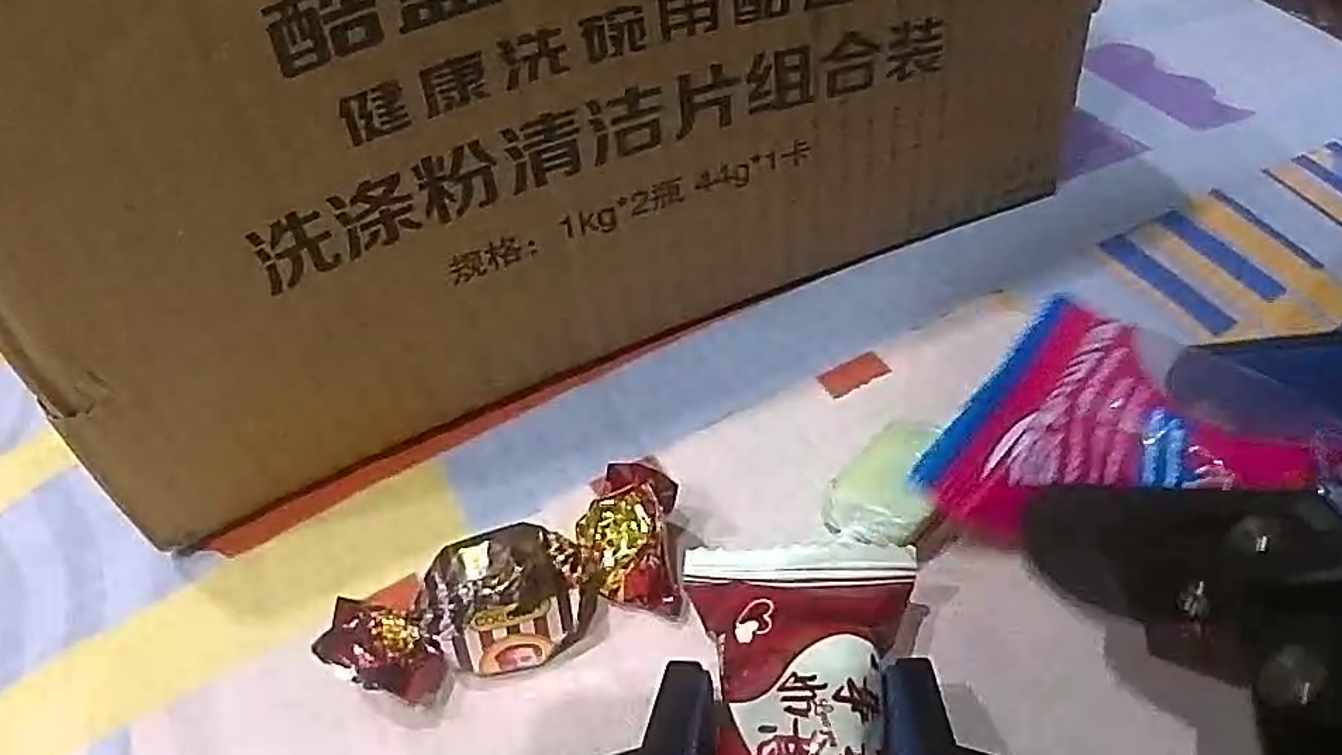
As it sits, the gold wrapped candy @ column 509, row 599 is 0.019 m tall.
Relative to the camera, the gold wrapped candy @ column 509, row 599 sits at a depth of 0.122 m.
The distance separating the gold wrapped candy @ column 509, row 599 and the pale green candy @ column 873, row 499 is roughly 0.060 m.
